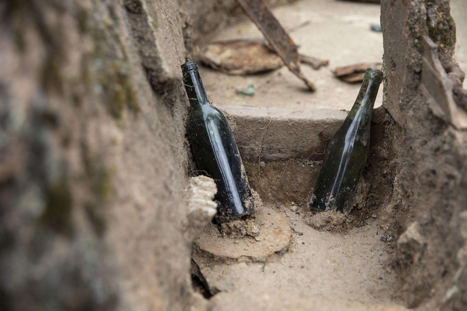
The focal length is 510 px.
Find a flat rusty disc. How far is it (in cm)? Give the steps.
Position in the image: (245, 245)
Edge pixels: (202, 249), (290, 229)
Size in the image = √((290 - 202)² + (249 - 229)²) = 90 px
Actual size ≈ 15.3 cm
Depth = focal length · actual size / size in the image = 510 · 15.3 / 90 = 86.7 cm
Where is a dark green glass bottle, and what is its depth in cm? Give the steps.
Position in the image: (216, 149)
Edge pixels: (185, 63), (240, 215)
Size in the image = √((240 - 185)² + (215 - 63)²) = 162 px
Actual size ≈ 28.2 cm
Depth = focal length · actual size / size in the image = 510 · 28.2 / 162 = 88.8 cm
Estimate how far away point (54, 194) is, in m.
0.51
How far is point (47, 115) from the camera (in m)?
0.52
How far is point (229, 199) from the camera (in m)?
0.86
